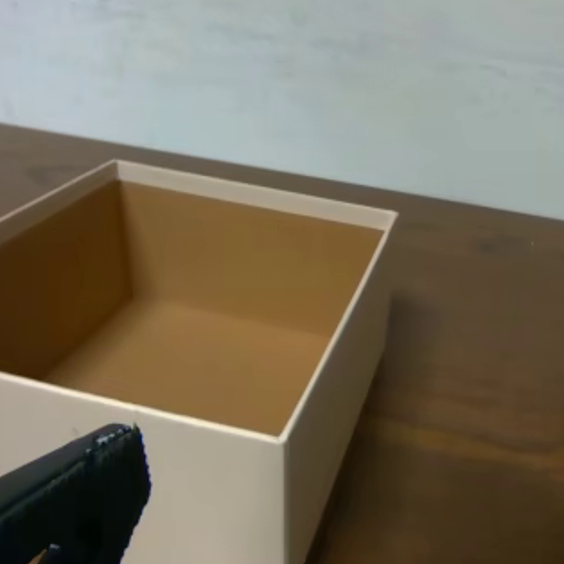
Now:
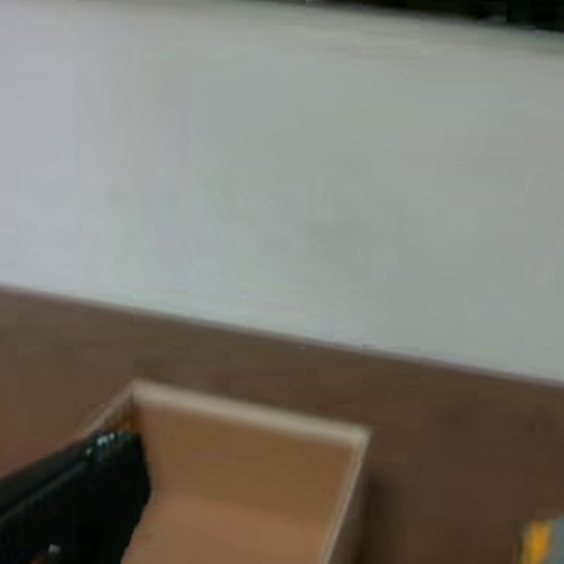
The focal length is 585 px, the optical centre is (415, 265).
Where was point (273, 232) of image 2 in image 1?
[281, 43]
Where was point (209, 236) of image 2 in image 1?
[207, 50]
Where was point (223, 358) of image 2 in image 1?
hidden
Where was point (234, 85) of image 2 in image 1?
out of view
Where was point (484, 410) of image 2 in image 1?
[522, 246]
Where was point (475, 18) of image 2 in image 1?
out of view
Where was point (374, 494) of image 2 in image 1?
[398, 313]
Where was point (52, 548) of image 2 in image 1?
on the gripper
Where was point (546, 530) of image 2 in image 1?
out of view
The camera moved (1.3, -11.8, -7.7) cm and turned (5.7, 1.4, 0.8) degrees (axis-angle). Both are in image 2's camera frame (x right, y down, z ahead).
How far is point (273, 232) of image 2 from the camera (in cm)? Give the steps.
Same point in image 1: (281, 43)
Lens distortion: small
Corrected for the turn = (281, 43) rotated by (-5.7, -1.4, -0.8) degrees = (268, 108)
Disparity in y = 108 - 232 = -124 px
Pixels from centre = 108 - 265 = -157 px
Depth = (focal length * move down - pixels from centre * move ahead) / disparity = (585 * (-11.8) - (-157) * (-7.7)) / (-124) = (-6903 - 1208.9) / (-124) = -8111.9 / (-124) = 65.4 cm
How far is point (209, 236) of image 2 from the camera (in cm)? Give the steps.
Same point in image 1: (207, 50)
Lens distortion: small
Corrected for the turn = (207, 50) rotated by (-5.7, -1.4, -0.8) degrees = (195, 115)
Disparity in y = 115 - 236 = -121 px
Pixels from centre = 115 - 265 = -150 px
Depth = (focal length * move down - pixels from centre * move ahead) / disparity = (585 * (-11.8) - (-150) * (-7.7)) / (-121) = (-6903 - 1155) / (-121) = -8058 / (-121) = 66.6 cm
